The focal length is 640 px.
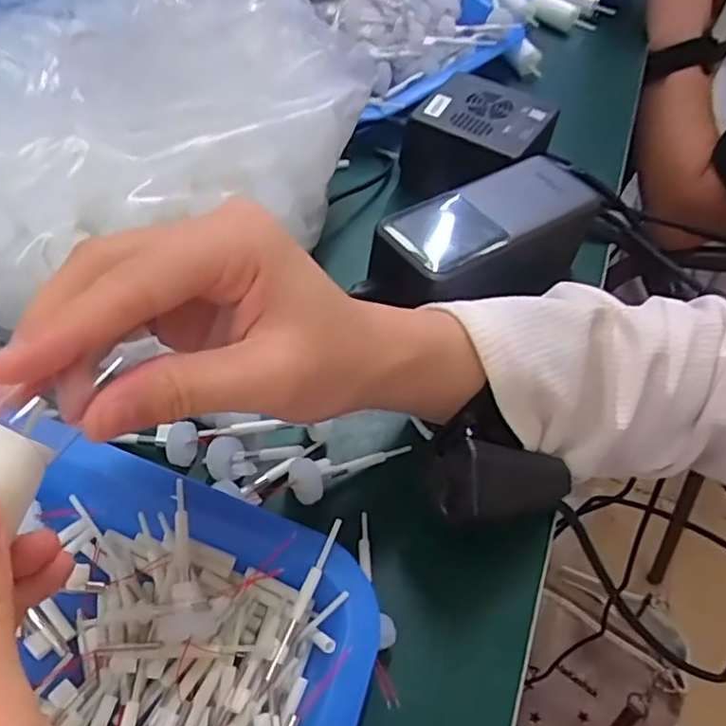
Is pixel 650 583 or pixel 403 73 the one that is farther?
pixel 650 583

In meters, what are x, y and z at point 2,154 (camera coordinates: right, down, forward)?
(-0.160, -0.091, 0.282)

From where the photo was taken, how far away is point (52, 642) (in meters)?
0.220

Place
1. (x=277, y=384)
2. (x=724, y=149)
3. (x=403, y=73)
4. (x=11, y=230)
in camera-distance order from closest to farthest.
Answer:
(x=277, y=384) < (x=11, y=230) < (x=403, y=73) < (x=724, y=149)

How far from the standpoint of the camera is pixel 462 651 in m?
0.263

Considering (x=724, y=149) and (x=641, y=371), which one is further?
(x=724, y=149)

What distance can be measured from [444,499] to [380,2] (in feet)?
1.447

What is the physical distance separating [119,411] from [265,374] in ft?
0.142

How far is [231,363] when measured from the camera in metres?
0.184

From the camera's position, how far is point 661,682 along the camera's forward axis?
72.5 centimetres

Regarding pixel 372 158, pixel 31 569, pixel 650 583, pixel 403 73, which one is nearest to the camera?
pixel 31 569

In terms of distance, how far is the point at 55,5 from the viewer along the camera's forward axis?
403mm

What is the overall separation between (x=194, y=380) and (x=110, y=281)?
35 millimetres

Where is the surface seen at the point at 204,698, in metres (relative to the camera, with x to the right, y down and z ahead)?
(-0.058, 0.123, 0.215)

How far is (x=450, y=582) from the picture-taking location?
281mm

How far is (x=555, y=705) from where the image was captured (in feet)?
2.622

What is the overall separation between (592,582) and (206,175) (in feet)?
2.545

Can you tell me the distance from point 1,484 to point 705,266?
0.687m

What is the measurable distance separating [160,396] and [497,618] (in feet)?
0.594

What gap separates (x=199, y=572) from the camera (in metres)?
0.242

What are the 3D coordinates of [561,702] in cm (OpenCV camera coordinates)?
(25.5, 44.0, 79.7)

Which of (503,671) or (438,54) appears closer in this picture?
(503,671)

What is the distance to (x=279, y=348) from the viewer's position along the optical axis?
0.632ft
